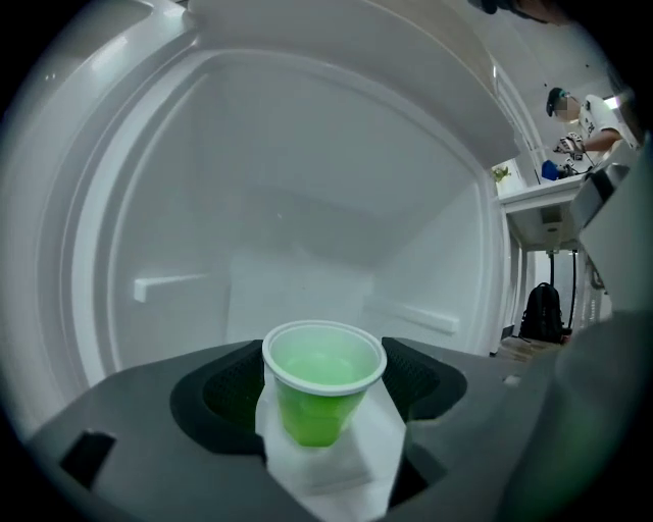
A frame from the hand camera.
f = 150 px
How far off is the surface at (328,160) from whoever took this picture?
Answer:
~15.0 cm
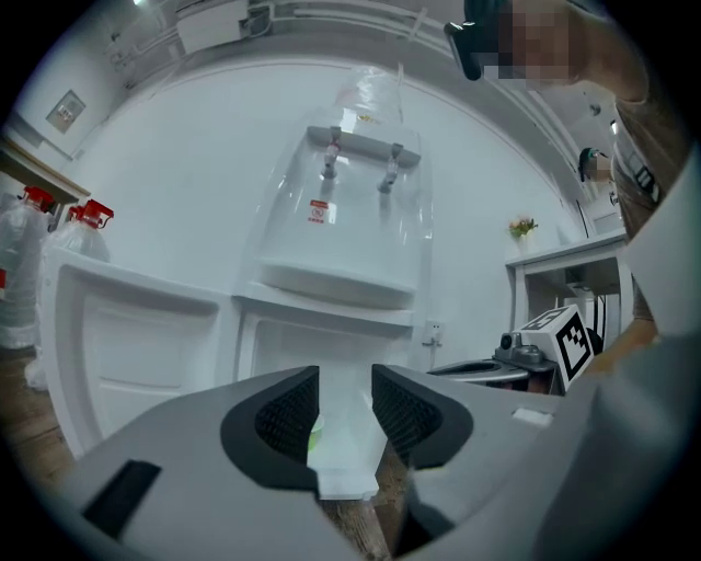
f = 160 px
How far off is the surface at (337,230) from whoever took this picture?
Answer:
~27.1 cm
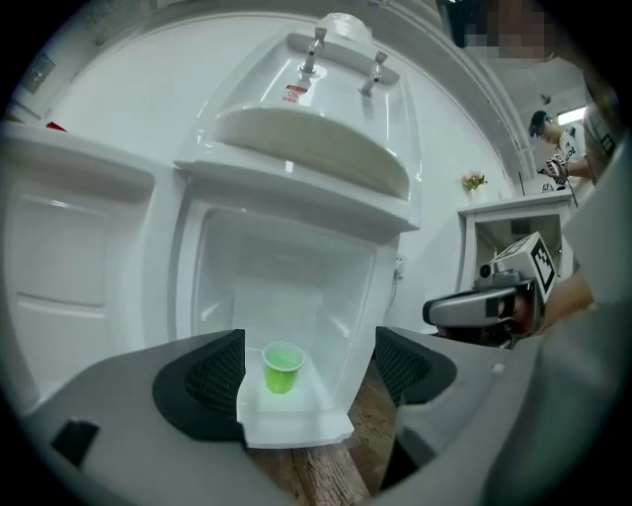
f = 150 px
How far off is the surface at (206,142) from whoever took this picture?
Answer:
~10.3 cm
